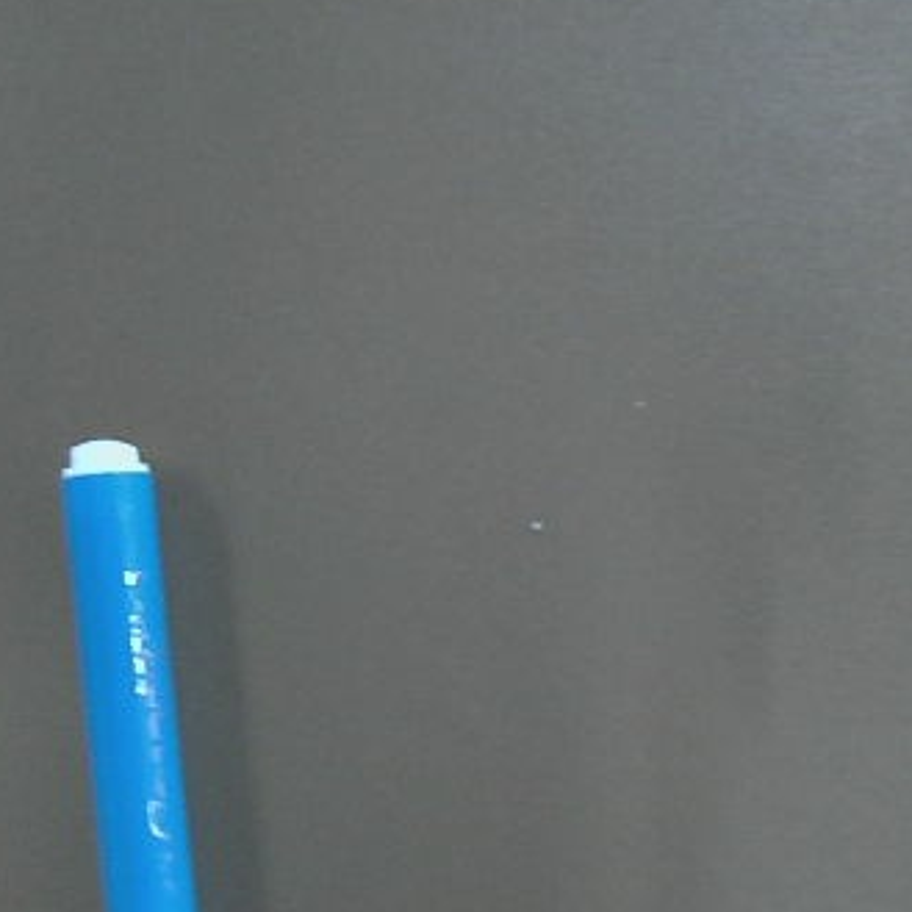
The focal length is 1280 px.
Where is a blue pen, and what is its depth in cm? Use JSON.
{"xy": [106, 483], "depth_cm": 22.3}
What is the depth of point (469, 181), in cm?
23.9
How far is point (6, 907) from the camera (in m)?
0.234
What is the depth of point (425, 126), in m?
0.240
